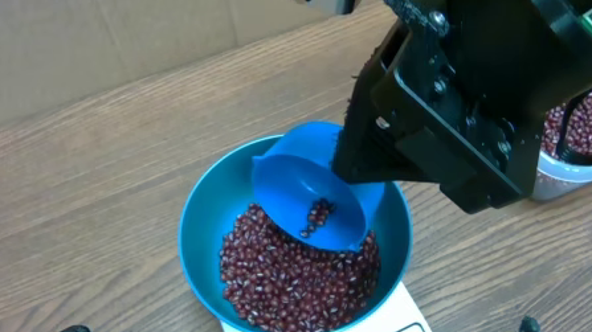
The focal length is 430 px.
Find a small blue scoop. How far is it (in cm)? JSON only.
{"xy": [294, 179], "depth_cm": 29.2}
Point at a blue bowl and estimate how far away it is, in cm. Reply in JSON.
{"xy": [220, 199], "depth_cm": 35.6}
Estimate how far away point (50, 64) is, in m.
0.488
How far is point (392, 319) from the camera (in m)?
0.353
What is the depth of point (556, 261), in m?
0.402
